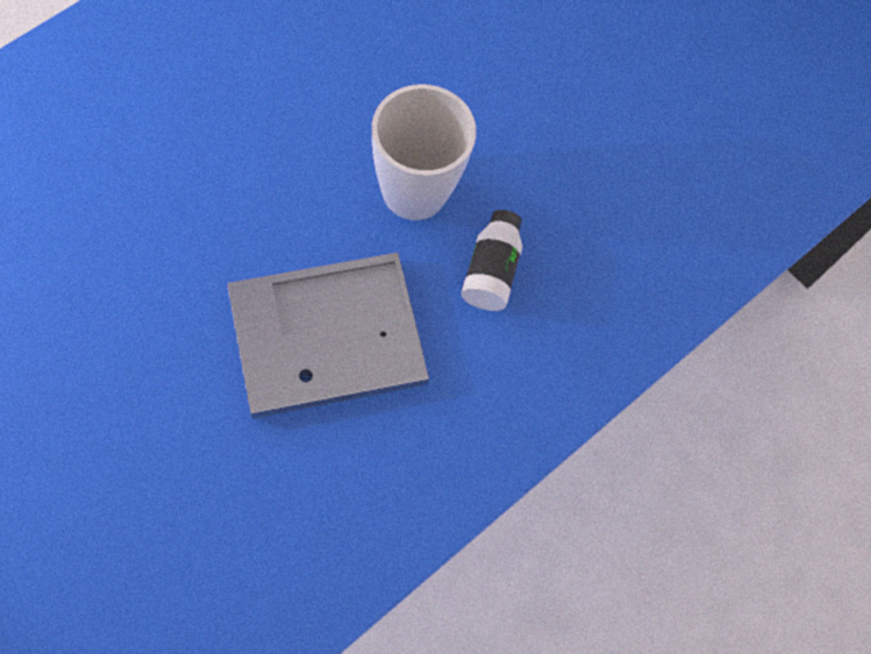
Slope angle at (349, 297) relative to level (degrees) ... 0 deg
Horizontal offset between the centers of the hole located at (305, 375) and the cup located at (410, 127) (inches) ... 9 inches
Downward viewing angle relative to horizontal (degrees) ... 68 deg
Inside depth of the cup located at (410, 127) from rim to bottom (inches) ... 4 inches
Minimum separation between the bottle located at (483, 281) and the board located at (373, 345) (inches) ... 2 inches
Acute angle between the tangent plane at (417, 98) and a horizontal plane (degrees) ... 87 deg
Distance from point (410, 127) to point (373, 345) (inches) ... 8 inches
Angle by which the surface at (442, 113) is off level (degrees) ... 85 deg
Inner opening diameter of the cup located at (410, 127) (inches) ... 3 inches
